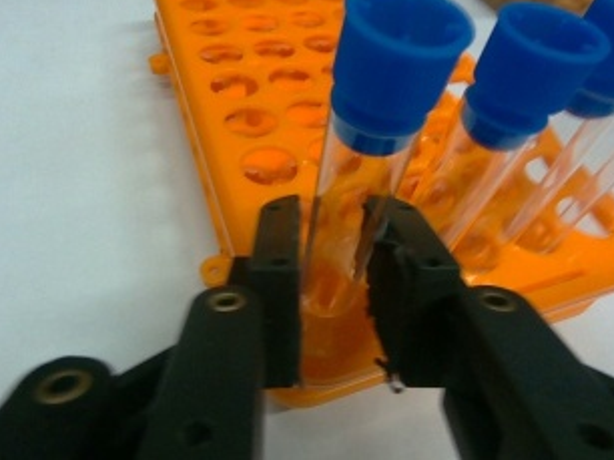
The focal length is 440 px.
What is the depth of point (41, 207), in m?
0.183
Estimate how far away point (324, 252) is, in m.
0.083
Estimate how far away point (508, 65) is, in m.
0.061
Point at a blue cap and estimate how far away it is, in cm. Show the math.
Position in the image: (390, 17)
Opposite edges: (335, 59), (446, 79)
Span in the image = √((446 - 335)² + (79 - 59)²) = 113 px
Actual span ≈ 1.4 cm
Distance from the camera = focal length · actual span / span in the image = 440 · 1.4 / 113 = 5.5 cm
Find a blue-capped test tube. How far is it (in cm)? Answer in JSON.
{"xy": [424, 17], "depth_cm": 5.6}
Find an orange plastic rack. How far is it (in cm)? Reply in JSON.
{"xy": [249, 31], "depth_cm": 19.6}
